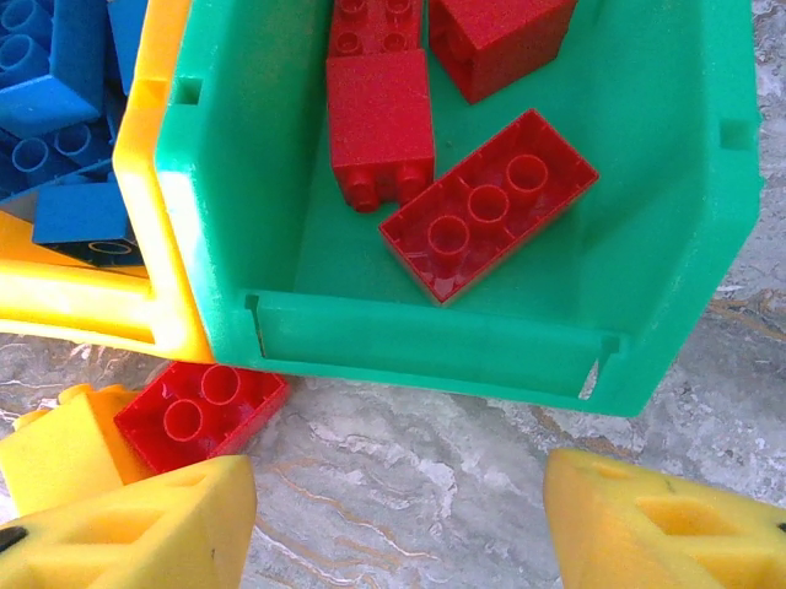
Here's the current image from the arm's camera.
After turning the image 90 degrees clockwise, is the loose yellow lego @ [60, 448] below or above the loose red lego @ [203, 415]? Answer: above
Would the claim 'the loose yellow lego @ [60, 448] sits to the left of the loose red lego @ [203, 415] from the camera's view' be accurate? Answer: yes
